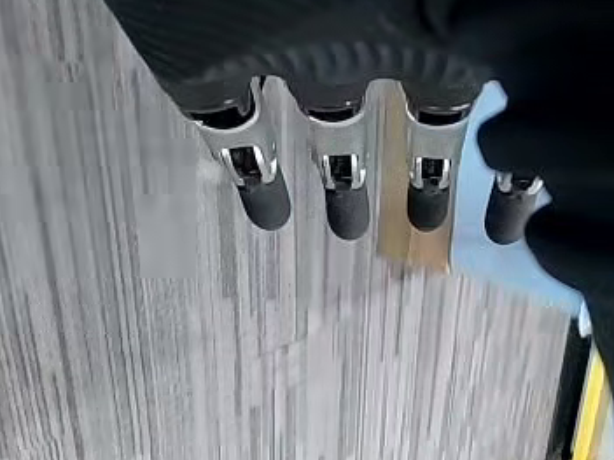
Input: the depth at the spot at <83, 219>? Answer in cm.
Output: 59.3 cm
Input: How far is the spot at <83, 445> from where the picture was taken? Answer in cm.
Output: 62.6 cm
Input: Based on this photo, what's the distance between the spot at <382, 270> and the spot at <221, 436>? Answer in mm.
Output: 407 mm
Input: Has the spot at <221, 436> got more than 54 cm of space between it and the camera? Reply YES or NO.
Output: YES
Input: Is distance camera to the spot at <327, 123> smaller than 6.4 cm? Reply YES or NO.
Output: NO
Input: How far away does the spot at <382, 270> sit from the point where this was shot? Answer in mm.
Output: 989 mm
